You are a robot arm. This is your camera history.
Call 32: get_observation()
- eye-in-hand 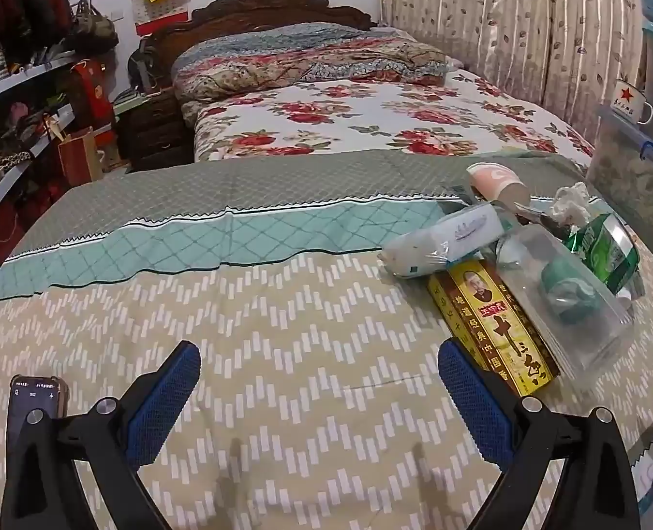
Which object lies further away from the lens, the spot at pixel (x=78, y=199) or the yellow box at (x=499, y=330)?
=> the spot at pixel (x=78, y=199)
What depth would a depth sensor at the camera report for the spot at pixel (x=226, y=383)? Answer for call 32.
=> 18.2 centimetres
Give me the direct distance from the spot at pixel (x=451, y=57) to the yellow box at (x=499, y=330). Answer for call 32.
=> 188.2 centimetres
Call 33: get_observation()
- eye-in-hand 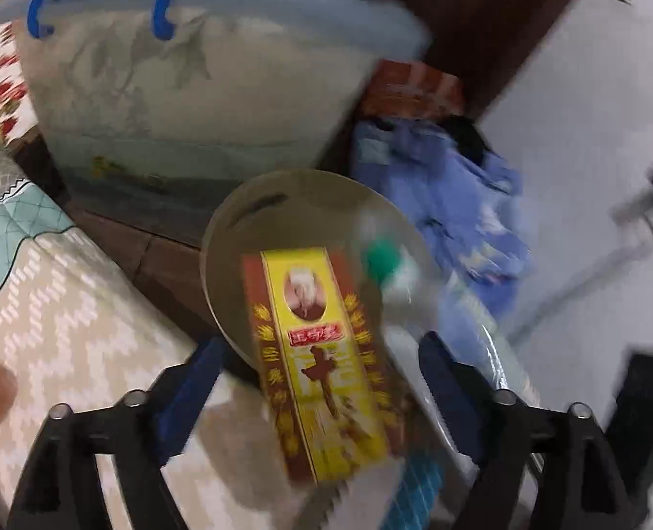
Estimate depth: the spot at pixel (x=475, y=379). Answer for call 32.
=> 8.2 centimetres
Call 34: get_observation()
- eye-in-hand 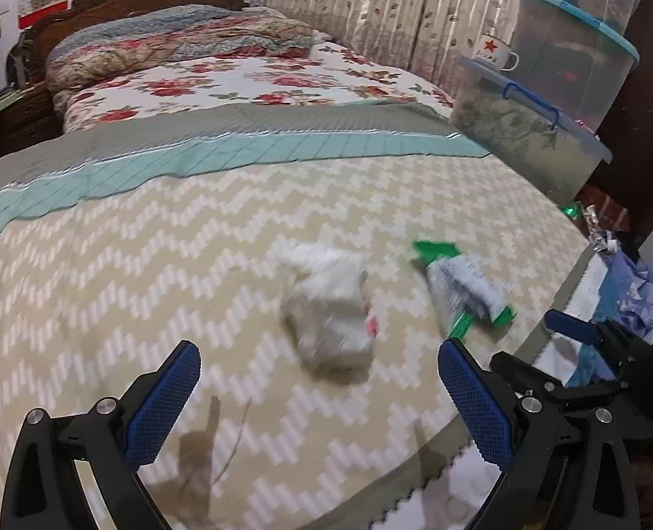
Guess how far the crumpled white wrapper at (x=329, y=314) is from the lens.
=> 13.3 centimetres
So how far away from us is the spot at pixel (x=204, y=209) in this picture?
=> 22.3 centimetres
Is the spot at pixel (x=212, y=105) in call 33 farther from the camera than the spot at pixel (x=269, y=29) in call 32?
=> no
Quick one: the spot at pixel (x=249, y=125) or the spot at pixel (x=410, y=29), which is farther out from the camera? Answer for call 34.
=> the spot at pixel (x=410, y=29)
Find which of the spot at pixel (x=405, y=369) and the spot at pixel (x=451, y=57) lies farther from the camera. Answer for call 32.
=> the spot at pixel (x=451, y=57)
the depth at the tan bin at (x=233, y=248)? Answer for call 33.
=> 23.8 centimetres
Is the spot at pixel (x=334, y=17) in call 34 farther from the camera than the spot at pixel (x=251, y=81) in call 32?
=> yes
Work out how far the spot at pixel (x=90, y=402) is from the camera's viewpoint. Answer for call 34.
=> 10.4 centimetres
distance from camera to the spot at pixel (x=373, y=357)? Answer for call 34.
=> 16.9 centimetres
